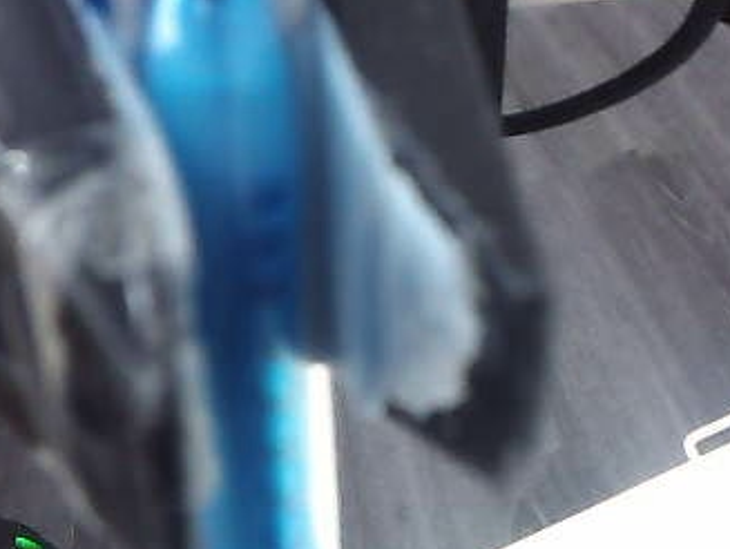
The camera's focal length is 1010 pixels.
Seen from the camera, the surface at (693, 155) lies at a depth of 1724 millimetres.
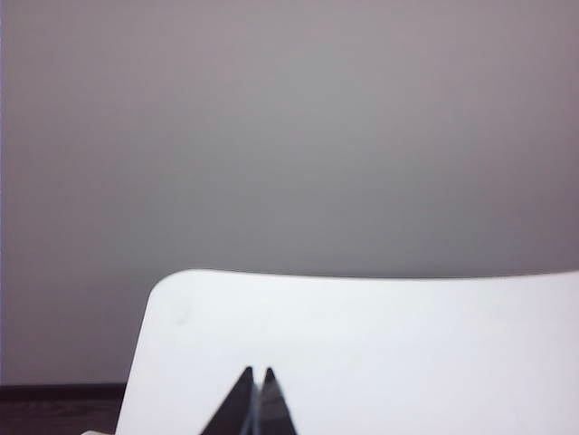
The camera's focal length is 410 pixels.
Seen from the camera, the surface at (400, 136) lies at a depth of 791 millimetres.
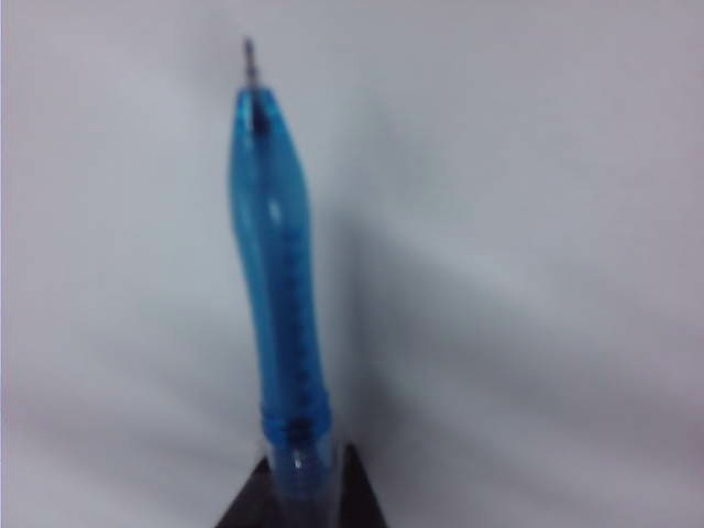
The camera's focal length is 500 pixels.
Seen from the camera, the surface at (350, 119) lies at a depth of 80 millimetres.
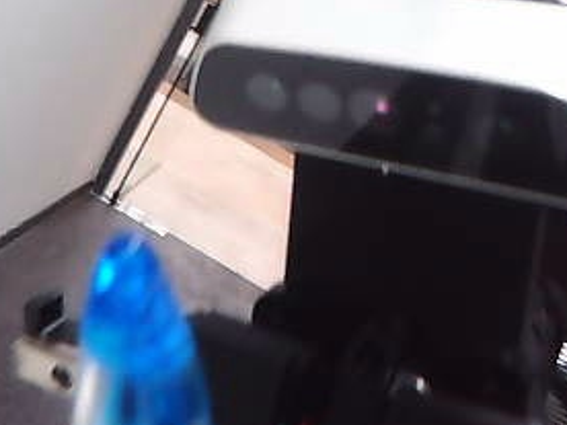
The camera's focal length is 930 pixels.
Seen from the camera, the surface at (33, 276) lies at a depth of 2730 millimetres.
